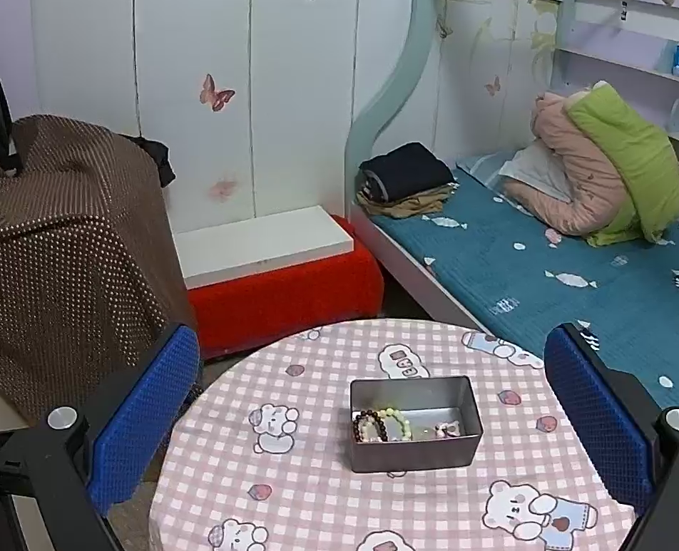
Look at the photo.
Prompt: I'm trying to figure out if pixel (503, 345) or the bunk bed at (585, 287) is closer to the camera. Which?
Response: That would be pixel (503, 345).

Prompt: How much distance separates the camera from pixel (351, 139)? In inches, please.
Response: Close to 64.6 inches.

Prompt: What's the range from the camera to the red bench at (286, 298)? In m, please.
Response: It's about 1.462 metres away.

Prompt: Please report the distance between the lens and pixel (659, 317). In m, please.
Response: The camera is 1.045 metres from pixel (659, 317).

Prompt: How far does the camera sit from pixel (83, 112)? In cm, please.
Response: Somewhere near 120.1 centimetres.

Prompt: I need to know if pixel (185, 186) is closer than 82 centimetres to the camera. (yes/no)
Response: no

